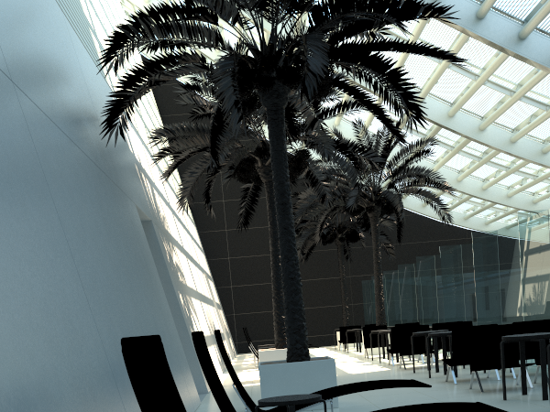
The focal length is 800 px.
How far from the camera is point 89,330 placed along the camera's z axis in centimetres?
613

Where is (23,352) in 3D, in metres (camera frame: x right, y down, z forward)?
(-1.35, 0.77, 4.28)

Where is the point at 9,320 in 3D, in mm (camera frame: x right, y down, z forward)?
(-1406, 599, 4254)

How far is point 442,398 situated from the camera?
33.4ft

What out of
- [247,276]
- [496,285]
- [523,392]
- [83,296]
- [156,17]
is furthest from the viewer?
[247,276]

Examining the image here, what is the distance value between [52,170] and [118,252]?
233cm

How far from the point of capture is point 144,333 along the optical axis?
8.97 metres

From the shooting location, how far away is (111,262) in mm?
8437

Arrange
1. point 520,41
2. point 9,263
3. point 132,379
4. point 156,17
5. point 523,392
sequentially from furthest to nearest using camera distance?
point 520,41, point 156,17, point 523,392, point 9,263, point 132,379

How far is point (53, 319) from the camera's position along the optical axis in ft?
17.0

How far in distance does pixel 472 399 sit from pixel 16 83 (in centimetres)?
633

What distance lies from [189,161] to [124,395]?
98.2ft

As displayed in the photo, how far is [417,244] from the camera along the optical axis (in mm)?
35883

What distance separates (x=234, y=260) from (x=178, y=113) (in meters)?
6.61

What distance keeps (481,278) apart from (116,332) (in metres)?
10.4

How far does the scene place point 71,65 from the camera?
11.0 metres

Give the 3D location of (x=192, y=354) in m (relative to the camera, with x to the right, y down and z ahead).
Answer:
(-1.53, 2.67, 14.52)

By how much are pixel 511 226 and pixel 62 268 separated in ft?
36.4

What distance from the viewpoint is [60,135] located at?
26.5 ft

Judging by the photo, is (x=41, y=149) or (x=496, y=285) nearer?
(x=41, y=149)

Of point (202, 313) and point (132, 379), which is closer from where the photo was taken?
point (132, 379)

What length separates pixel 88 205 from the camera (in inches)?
326

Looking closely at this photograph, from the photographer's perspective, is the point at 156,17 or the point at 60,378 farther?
the point at 156,17
